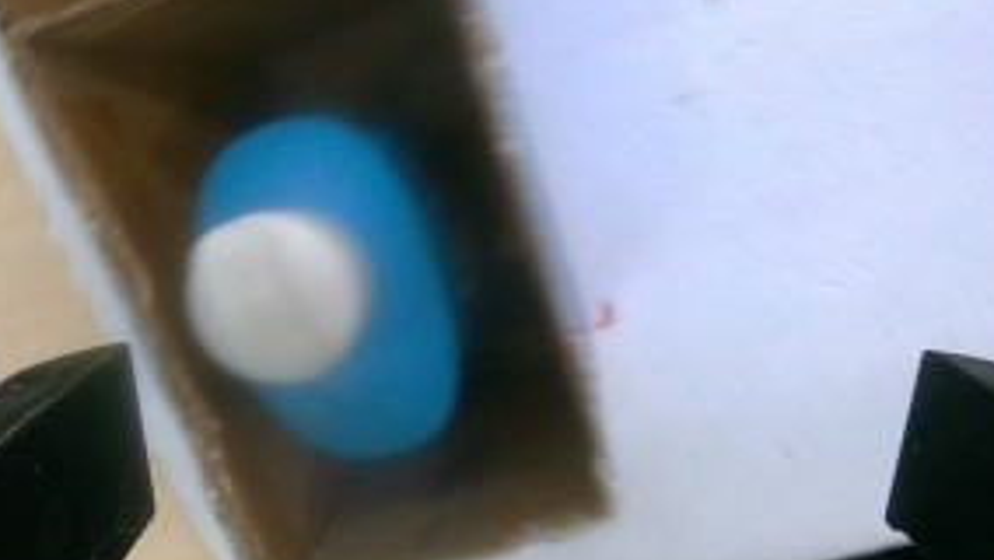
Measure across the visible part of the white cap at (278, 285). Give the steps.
Real size ≈ 3.4 cm
Endpoints: (278, 211), (278, 379)
Apparent size = 379 - 211 = 168 px
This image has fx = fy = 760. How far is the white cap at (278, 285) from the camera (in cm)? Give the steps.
Depth = focal length · real size / apparent size = 760 · 3.4 / 168 = 15.4 cm
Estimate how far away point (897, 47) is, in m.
0.29
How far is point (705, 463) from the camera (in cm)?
34.6
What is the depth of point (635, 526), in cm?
36.0
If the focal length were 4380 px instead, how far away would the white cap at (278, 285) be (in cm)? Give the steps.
Depth = focal length · real size / apparent size = 4380 · 3.4 / 168 = 88.6 cm
